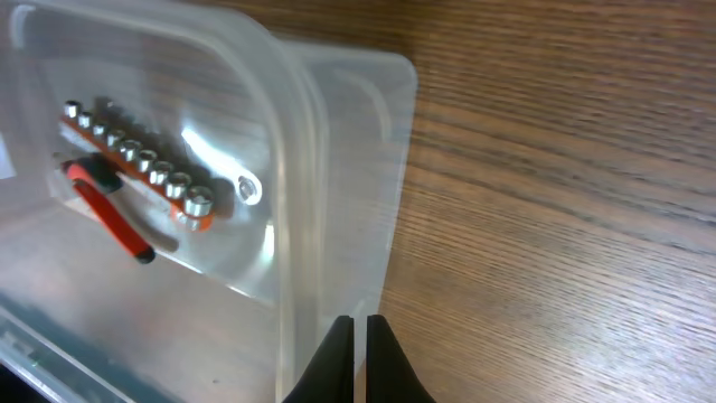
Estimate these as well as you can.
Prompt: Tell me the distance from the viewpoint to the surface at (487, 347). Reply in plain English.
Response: Around 176 millimetres.

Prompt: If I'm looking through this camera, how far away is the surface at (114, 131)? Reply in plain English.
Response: Maybe 236 millimetres.

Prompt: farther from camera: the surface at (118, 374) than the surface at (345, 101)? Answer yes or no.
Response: Yes.

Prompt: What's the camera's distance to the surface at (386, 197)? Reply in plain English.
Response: 166 millimetres from the camera.

